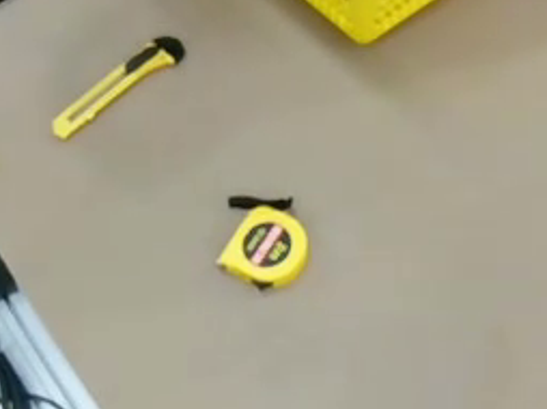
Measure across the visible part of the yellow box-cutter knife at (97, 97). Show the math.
Actual size ≈ 15.1 cm
Edge pixels: (52, 129), (180, 41)
Apparent size = √((180 - 52)² + (129 - 41)²) = 155 px
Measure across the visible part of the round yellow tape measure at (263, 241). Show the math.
Actual size ≈ 7.3 cm
Edge pixels: (261, 287), (266, 201)
Apparent size = √((266 - 261)² + (287 - 201)²) = 86 px
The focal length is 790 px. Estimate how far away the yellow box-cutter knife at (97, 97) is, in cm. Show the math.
Distance = focal length · actual size / apparent size = 790 · 15.1 / 155 = 77.0 cm
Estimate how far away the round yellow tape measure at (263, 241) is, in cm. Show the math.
Distance = focal length · actual size / apparent size = 790 · 7.3 / 86 = 67.1 cm
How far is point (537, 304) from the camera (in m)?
0.57
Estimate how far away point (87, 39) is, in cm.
79.0
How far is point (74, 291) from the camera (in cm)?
67.6
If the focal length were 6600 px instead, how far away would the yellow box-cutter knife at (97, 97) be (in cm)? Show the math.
Distance = focal length · actual size / apparent size = 6600 · 15.1 / 155 = 643.0 cm
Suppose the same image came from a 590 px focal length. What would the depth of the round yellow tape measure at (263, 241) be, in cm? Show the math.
Distance = focal length · actual size / apparent size = 590 · 7.3 / 86 = 50.1 cm
